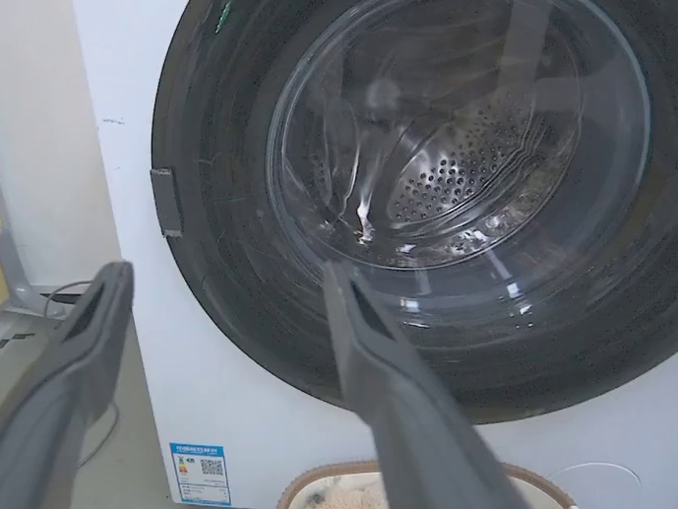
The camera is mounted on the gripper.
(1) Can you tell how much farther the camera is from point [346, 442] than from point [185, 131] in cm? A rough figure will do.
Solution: 18 cm.
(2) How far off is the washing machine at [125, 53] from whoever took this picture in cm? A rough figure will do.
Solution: 37 cm.
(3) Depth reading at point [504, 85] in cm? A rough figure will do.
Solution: 44 cm.
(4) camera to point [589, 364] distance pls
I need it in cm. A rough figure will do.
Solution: 47 cm.
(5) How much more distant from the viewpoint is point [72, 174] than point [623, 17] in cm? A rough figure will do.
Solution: 58 cm.
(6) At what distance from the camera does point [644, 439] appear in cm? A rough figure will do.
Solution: 57 cm.
